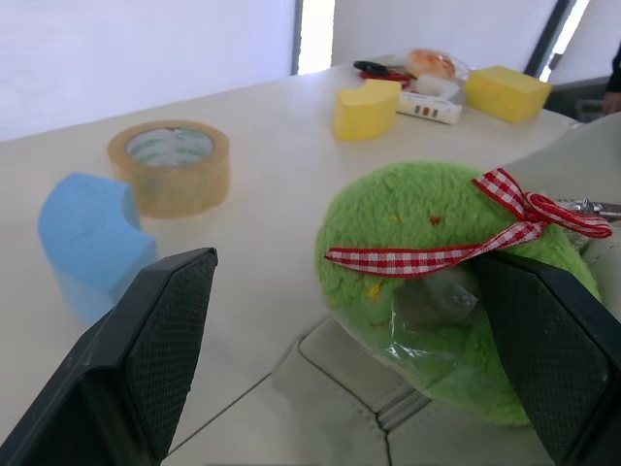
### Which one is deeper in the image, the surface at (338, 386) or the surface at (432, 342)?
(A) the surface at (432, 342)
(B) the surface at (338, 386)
(B)

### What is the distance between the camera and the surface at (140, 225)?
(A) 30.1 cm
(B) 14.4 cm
(A)

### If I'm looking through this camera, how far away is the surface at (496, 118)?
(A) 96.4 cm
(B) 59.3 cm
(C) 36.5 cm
(B)

